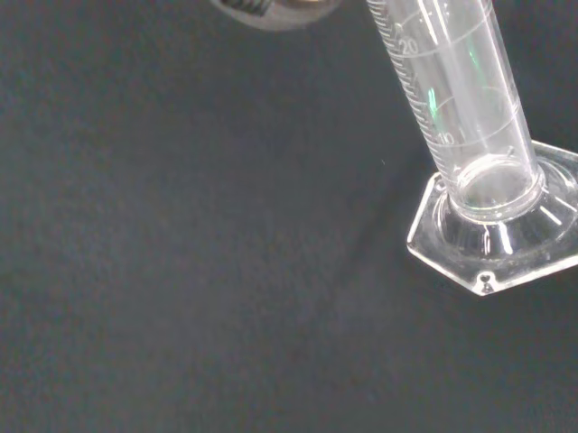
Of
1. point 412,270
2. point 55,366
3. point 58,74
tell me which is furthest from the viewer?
point 412,270

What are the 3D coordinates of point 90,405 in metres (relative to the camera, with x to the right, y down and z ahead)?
(-0.111, 0.104, 0.307)

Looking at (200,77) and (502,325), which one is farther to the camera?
(502,325)

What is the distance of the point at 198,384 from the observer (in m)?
0.319

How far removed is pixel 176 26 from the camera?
0.913ft

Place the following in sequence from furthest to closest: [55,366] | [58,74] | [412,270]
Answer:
[412,270], [55,366], [58,74]

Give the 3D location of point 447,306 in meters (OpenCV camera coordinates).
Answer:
(0.097, 0.056, 0.346)

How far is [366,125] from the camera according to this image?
0.311 m

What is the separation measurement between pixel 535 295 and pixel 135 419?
256mm

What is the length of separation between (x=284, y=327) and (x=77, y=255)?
122 millimetres

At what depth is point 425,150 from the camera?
12.67 inches

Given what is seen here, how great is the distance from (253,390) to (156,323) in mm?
71

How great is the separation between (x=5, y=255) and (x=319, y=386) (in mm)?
190

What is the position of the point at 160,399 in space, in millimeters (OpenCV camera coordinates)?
(-74, 104, 315)

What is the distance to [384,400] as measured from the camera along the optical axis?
34.8cm

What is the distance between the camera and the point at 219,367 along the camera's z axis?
32.0 centimetres

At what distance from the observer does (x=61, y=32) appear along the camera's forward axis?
0.267 meters

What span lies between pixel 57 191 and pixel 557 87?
0.289 meters

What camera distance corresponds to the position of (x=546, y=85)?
329mm

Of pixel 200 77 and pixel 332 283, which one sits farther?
pixel 332 283

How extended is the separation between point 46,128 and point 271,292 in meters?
0.147

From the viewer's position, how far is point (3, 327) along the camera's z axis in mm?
289
